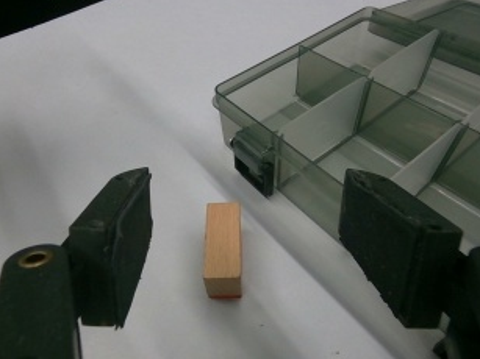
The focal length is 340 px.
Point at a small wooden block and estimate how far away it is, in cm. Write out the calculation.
Pixel: (222, 248)
Edge pixels: (222, 203), (222, 298)
Size in the image = 298 − 203 = 95 px
Physical size ≈ 4.1 cm
Depth = focal length × physical size ÷ size in the image = 340 × 4.1 ÷ 95 = 14.7 cm
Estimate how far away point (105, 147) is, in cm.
22.2
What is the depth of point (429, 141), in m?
0.164
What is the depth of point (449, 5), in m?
0.275
